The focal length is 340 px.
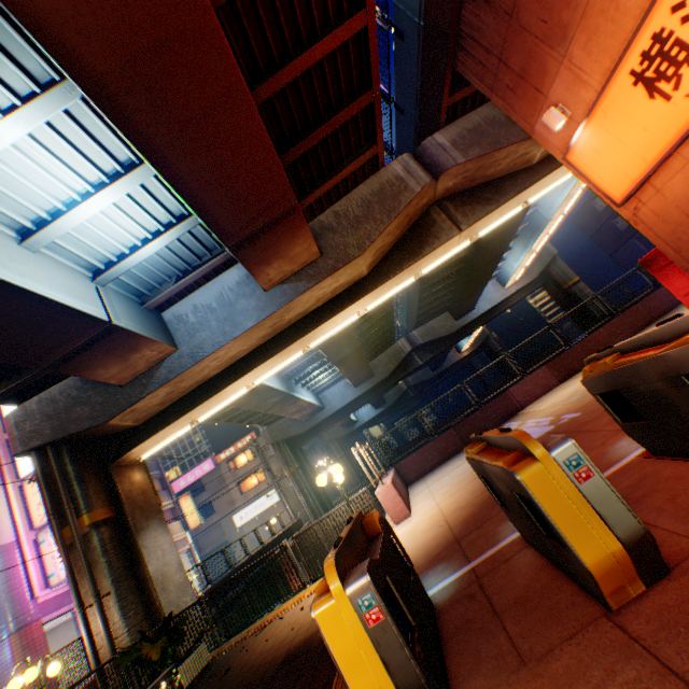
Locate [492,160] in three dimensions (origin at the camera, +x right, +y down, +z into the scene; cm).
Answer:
(484, -600, 1127)

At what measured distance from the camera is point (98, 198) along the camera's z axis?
7.11 m

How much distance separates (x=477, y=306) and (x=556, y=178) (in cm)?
2012

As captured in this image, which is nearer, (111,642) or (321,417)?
(111,642)

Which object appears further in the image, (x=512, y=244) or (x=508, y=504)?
(x=512, y=244)

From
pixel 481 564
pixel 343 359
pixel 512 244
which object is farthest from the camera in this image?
pixel 512 244

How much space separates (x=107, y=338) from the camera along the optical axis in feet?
28.9

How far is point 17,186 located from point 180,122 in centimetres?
367

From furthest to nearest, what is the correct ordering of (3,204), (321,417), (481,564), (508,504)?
(321,417) → (3,204) → (481,564) → (508,504)

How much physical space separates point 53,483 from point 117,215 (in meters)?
8.86

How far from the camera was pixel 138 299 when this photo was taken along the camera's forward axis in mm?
10359

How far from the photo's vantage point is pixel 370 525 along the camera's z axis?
3912mm

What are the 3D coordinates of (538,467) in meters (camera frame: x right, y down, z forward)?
(1.38, 0.87, 2.44)

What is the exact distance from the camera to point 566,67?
21.9 ft

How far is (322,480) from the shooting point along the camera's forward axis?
331 inches

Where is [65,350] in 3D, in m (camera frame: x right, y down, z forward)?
(-6.76, 0.14, 8.34)

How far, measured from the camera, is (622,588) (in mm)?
2322

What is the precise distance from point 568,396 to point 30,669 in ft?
51.7

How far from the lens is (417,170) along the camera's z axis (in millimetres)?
11195

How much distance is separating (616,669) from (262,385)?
1705 centimetres

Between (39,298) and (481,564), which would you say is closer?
(481,564)

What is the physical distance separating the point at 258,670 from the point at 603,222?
155ft

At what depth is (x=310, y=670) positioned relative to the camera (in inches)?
166
